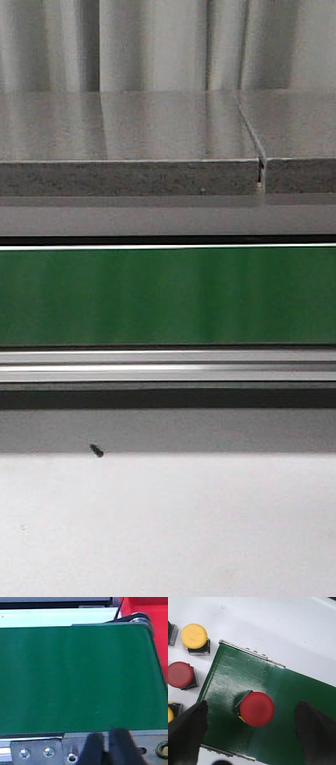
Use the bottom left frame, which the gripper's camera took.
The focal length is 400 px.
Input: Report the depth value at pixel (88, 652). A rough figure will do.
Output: roughly 34cm
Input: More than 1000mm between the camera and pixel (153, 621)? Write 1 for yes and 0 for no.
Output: 0
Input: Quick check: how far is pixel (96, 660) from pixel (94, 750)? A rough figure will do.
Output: roughly 24cm
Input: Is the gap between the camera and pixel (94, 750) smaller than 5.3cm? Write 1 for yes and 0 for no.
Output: 0
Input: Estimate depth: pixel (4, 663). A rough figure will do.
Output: roughly 34cm
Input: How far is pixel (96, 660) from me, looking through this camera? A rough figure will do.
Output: roughly 33cm
